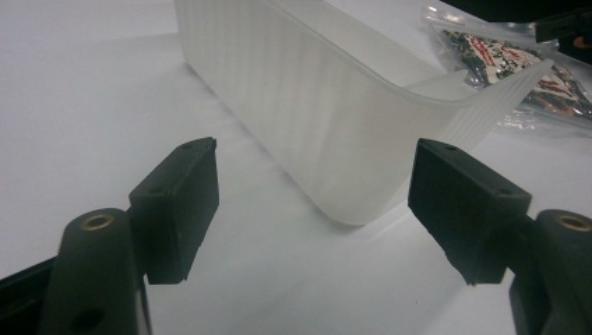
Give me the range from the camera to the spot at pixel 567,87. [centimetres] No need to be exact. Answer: about 35 cm
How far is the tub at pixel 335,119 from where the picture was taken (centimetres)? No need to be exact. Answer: about 13 cm
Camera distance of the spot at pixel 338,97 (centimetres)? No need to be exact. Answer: about 13 cm
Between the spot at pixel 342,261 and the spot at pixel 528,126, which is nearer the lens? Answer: the spot at pixel 342,261
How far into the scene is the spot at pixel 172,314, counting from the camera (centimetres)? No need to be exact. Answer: about 12 cm
